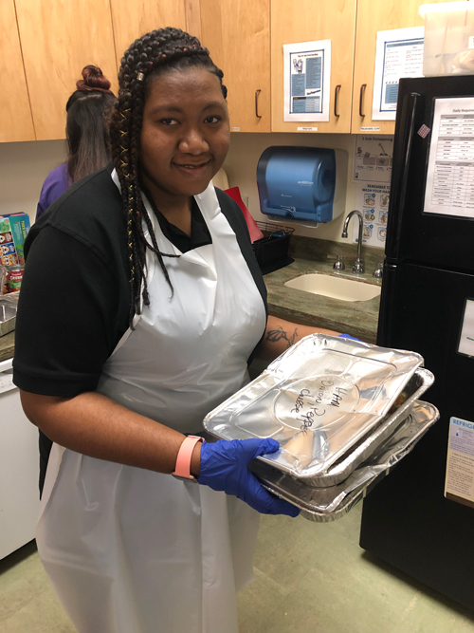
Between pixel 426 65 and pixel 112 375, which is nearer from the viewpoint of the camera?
pixel 112 375

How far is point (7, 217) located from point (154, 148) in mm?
1560

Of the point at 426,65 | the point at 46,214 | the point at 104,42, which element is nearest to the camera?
the point at 46,214

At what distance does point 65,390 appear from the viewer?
0.79 meters

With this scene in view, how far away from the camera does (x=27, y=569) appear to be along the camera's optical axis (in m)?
1.81

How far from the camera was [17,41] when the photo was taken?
1.70m

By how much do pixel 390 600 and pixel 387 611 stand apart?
0.15ft

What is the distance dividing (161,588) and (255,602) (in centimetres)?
76

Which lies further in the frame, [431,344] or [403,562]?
[403,562]

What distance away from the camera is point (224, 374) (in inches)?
39.9

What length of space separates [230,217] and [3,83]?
1161 mm

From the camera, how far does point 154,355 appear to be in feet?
2.91

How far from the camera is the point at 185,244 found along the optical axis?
0.96 meters

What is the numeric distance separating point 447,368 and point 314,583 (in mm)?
936

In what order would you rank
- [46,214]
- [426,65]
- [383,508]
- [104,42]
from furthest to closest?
[104,42]
[383,508]
[426,65]
[46,214]

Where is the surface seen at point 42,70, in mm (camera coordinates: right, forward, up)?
(-717, 1781, 903)

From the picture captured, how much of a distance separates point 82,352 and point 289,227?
6.40ft

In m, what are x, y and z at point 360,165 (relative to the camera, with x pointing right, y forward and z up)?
(0.57, 2.24, 0.70)

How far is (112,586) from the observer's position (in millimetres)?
1006

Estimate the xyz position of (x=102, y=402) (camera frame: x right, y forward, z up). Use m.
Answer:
(-0.23, 0.83, -0.15)

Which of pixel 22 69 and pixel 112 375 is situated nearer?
pixel 112 375

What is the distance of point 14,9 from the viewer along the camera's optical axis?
1663mm

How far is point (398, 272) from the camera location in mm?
1360
